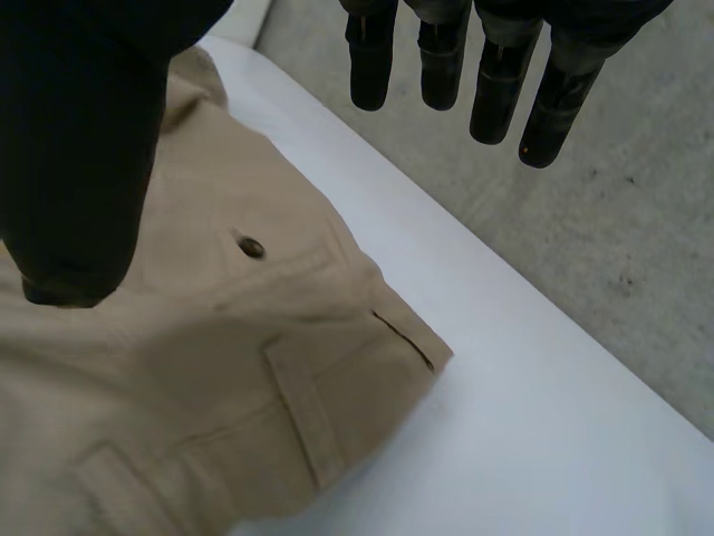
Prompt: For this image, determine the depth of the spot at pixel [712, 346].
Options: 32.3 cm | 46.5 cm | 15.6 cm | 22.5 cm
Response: 46.5 cm

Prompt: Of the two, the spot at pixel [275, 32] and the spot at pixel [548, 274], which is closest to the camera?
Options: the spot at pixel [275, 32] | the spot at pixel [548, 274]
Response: the spot at pixel [548, 274]

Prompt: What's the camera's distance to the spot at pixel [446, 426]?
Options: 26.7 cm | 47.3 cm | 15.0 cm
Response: 26.7 cm

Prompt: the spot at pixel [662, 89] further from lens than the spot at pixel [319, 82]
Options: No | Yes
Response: No

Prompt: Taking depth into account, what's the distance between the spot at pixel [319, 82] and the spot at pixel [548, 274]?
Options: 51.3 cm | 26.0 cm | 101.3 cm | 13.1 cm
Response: 51.3 cm

